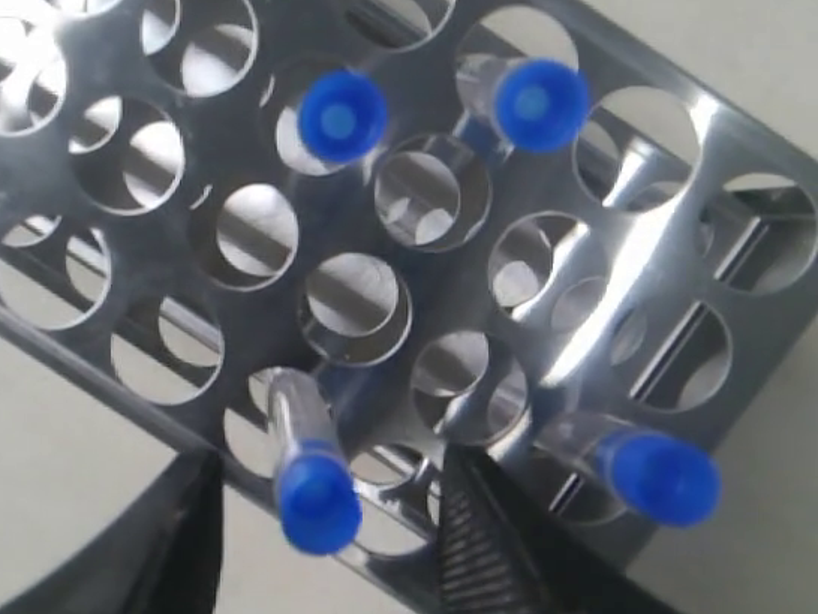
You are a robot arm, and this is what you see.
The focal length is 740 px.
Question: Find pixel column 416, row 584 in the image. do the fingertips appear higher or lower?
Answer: higher

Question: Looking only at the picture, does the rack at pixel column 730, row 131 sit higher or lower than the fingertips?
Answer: higher

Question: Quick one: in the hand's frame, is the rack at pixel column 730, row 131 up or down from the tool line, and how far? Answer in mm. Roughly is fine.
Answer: 54 up

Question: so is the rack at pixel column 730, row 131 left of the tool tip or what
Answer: nope

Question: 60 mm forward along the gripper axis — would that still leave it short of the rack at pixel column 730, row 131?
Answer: nope

